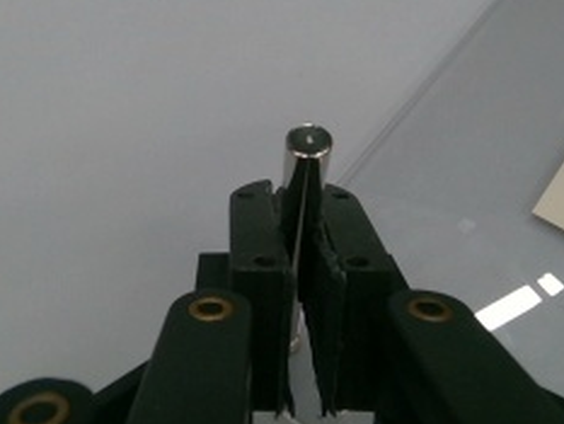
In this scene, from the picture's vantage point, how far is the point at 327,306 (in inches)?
3.30

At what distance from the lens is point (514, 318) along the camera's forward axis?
130 millimetres

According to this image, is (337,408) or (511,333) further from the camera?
(511,333)

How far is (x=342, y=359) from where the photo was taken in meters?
0.081

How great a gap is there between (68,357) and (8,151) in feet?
0.241

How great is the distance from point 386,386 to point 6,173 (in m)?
0.128

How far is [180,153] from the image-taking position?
158mm

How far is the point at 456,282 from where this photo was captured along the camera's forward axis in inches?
5.32

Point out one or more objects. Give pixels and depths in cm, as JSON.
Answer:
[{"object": "short shiny metal pin", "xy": [308, 149], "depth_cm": 8.6}]

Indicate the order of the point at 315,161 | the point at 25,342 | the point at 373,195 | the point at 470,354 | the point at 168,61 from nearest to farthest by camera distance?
the point at 470,354 → the point at 315,161 → the point at 25,342 → the point at 373,195 → the point at 168,61

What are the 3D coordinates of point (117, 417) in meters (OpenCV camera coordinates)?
(-0.021, 0.026, 0.065)

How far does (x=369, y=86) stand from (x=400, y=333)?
0.123 m

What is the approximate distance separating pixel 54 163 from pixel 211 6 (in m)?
0.092

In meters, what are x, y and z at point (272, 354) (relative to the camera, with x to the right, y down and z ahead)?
(-0.002, 0.022, 0.083)

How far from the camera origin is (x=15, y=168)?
0.153 metres

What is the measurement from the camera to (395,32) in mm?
194

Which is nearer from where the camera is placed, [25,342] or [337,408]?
[337,408]

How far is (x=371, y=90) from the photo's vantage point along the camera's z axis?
17.6 cm
